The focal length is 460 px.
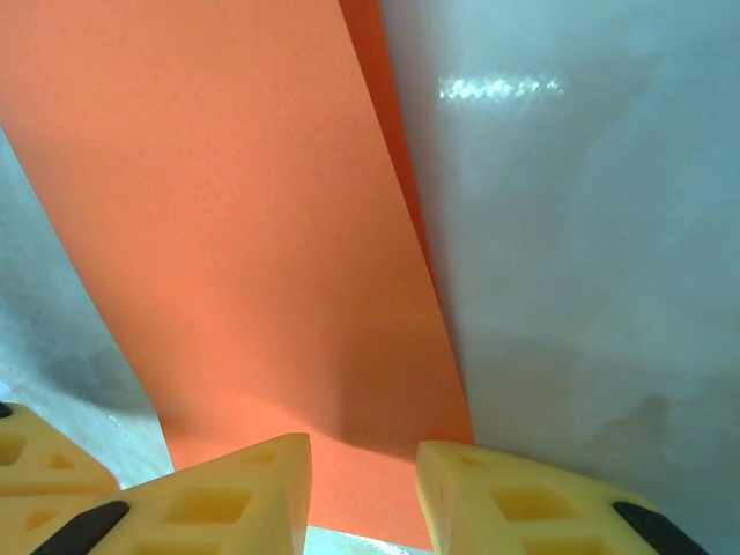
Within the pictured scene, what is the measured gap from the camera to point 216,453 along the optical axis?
123 millimetres

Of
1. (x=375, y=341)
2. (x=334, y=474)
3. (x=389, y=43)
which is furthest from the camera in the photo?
(x=334, y=474)

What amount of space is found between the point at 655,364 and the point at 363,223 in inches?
1.82

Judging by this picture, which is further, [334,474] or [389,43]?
[334,474]

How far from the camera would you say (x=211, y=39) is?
73 mm

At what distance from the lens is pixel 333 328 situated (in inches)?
3.35

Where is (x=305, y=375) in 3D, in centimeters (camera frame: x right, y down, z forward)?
(-1.3, 1.9, 9.4)

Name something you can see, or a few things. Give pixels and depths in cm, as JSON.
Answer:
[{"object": "paper", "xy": [256, 231], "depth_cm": 8.5}]

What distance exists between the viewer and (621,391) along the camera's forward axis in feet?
0.210

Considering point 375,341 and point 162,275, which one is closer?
point 375,341

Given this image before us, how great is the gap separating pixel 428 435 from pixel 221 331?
0.050 metres

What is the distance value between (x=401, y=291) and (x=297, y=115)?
0.107 ft

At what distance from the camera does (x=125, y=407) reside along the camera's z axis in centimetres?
14.3

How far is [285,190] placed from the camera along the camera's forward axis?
78 millimetres

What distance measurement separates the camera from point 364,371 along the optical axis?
8.6 cm

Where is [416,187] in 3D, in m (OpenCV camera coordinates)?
(0.007, -0.014, 0.067)

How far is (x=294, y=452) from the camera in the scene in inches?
3.13

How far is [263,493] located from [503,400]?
4.0 centimetres
